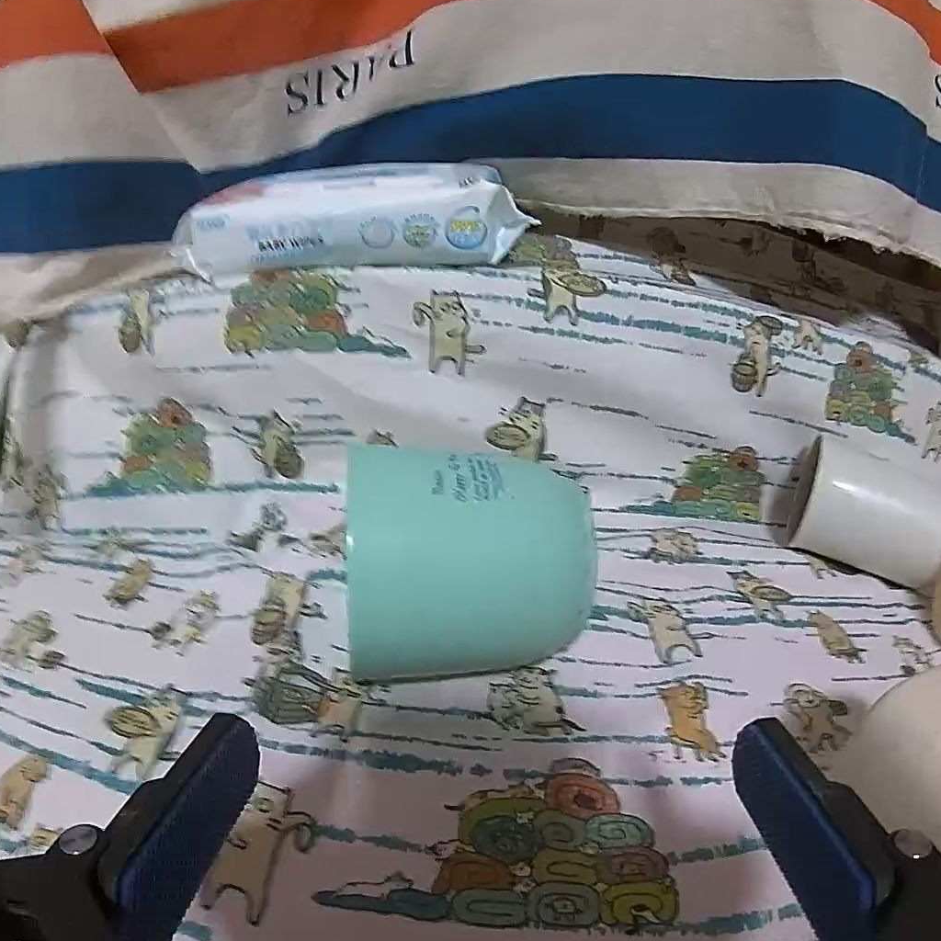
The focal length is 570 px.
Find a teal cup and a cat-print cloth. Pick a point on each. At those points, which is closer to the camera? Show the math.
Teal cup: at (471, 553), depth ≈ 18.5 cm
Cat-print cloth: at (506, 901), depth ≈ 14.7 cm
Depths: 14.7 < 18.5
Closer: cat-print cloth
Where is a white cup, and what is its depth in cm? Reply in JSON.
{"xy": [859, 508], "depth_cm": 29.9}
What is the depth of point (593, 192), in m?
0.335
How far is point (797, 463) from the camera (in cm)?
36.4
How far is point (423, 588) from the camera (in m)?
0.182
